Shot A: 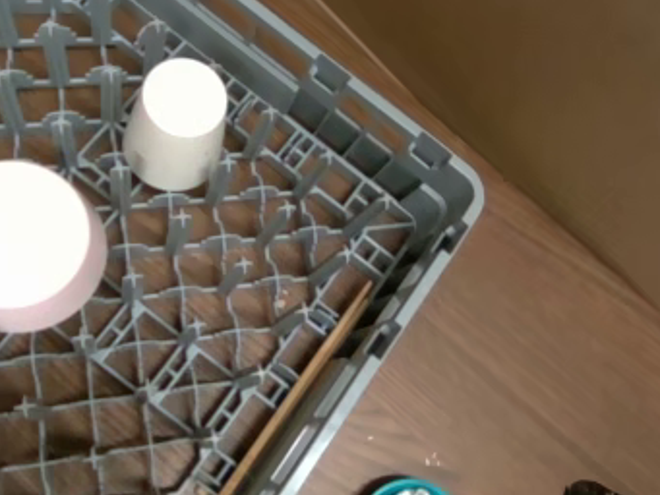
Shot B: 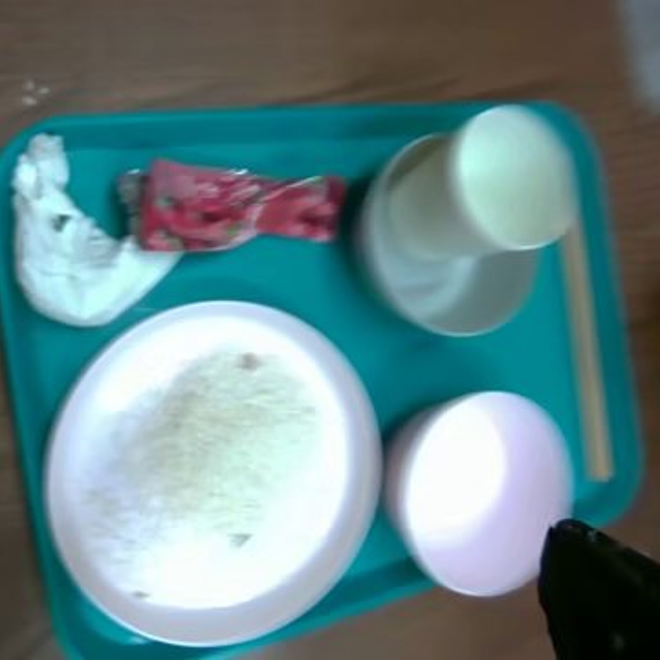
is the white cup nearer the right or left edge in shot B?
Right
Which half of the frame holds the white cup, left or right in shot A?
Left
